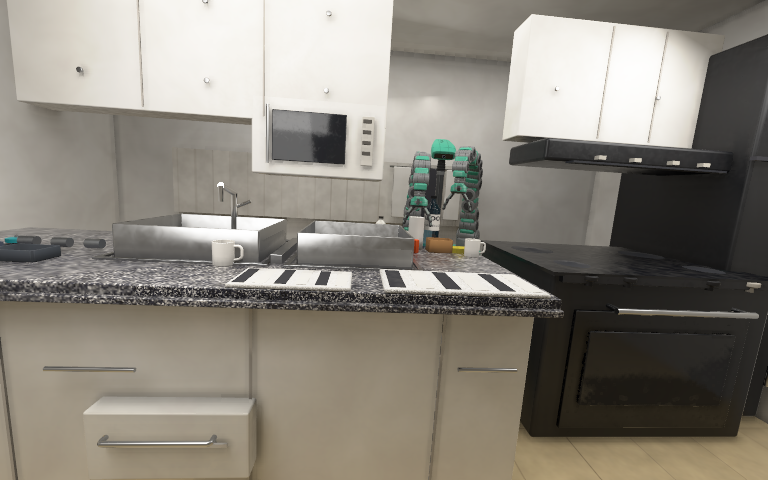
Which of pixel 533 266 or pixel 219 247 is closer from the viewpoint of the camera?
pixel 219 247

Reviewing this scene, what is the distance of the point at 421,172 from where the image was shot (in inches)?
69.29

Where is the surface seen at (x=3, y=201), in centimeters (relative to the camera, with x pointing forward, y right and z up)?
(216.3, -250.9, 25.4)

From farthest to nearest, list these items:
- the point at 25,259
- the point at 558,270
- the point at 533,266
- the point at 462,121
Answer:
1. the point at 462,121
2. the point at 533,266
3. the point at 558,270
4. the point at 25,259

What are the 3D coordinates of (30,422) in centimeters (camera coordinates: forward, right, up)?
(116.6, -125.6, -64.9)

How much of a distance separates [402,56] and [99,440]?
340.6cm

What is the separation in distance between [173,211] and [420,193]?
2.720 meters

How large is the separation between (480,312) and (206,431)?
102.3cm

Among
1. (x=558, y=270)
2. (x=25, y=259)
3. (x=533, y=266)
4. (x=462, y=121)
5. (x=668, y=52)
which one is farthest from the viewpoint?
(x=462, y=121)

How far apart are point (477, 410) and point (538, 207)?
109.08 inches

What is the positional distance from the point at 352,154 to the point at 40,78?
1.701 meters

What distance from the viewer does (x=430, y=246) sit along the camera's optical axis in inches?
73.15

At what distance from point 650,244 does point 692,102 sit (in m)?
0.937

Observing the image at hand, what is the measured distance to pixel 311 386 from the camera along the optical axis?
1.223m

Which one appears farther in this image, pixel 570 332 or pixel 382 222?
pixel 382 222

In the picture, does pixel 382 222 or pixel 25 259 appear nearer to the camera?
pixel 25 259

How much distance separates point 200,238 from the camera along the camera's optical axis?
4.408 ft

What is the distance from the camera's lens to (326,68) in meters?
1.853

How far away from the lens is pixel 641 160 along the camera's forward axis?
1.746 meters

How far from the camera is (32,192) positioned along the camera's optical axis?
2352 mm

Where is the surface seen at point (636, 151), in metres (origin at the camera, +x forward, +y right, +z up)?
(1.804, 1.388, 0.487)

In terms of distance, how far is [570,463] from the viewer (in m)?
1.582

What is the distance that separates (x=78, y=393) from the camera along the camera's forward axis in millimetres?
1162
